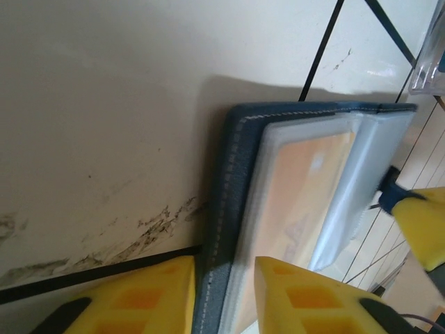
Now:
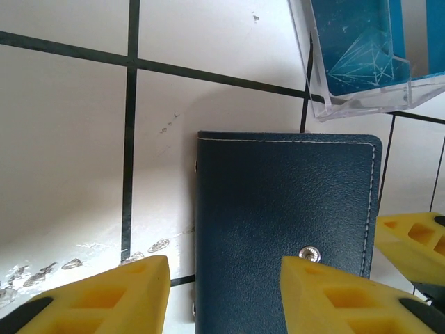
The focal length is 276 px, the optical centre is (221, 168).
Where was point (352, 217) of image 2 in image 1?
out of view
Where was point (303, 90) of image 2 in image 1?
[416, 57]
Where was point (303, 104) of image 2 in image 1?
[409, 72]
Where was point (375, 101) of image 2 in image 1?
out of view
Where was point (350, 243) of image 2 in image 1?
out of view
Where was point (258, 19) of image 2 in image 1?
out of view
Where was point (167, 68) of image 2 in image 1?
out of view
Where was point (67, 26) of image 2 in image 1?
out of view
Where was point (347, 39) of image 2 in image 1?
out of view
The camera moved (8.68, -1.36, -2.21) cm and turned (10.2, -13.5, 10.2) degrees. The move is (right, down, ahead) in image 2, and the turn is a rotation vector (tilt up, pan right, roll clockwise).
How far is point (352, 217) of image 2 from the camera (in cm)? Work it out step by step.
Match in image 1: out of view, so can't triangulate
Depth by eye: about 11.0 cm
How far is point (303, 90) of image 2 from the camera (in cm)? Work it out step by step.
Match in image 1: (416, 57)
Lens distortion: small
With the camera's turn undone = (416, 57) rotated by (-10.2, 13.5, -10.2) degrees = (490, 51)
Shift in x = 490 - 303 = 187 px
Pixels from centre = 490 - 221 = 269 px
Depth = (focal length * move right - pixels from centre * move ahead) / shift = (276 * 8.68 - 269 * (-2.21)) / 187 = (2395.68 - (-594.49)) / 187 = 2990.17 / 187 = 16.0 cm
